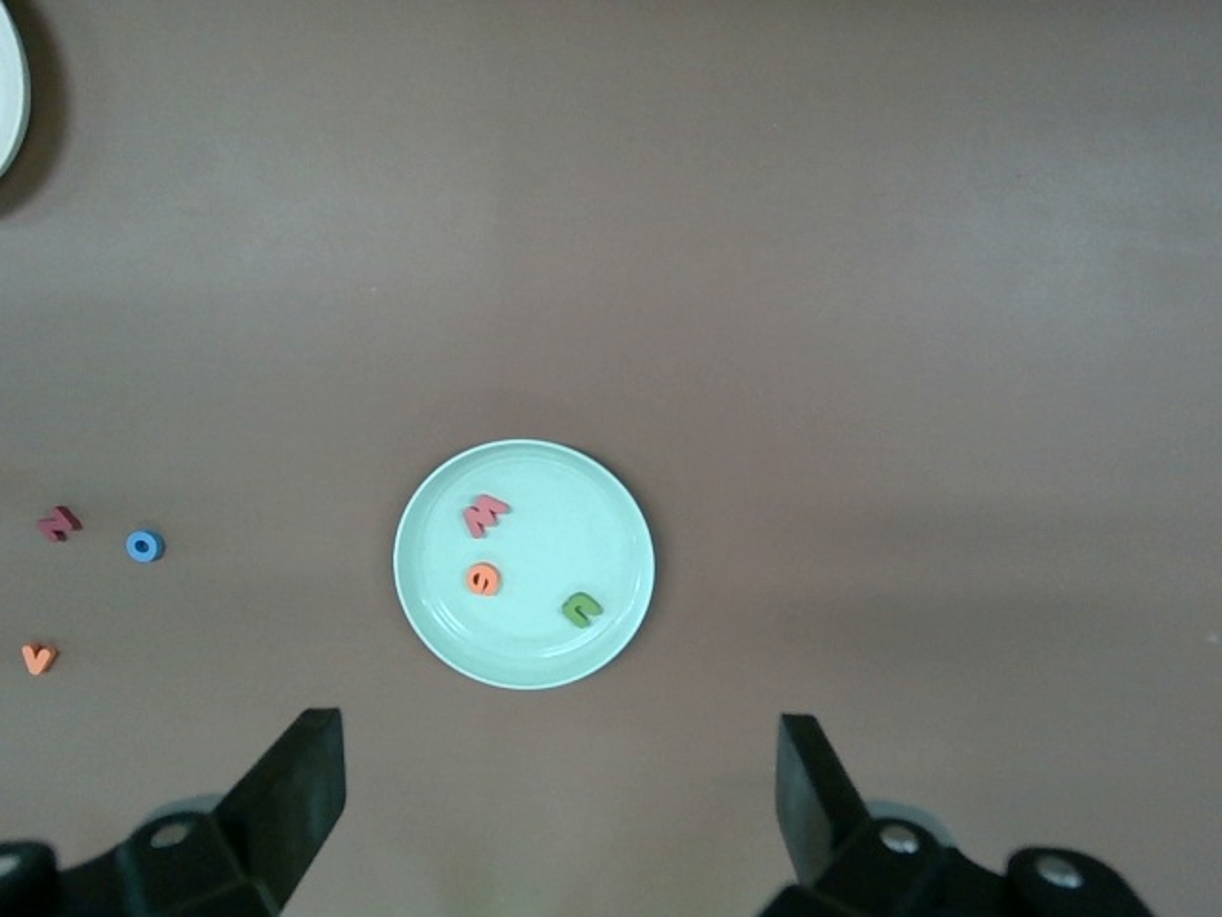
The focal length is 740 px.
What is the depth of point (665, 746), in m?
0.613
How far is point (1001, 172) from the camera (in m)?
0.529
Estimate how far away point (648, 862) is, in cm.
63.2
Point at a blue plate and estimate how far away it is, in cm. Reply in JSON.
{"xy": [569, 535], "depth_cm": 57.9}
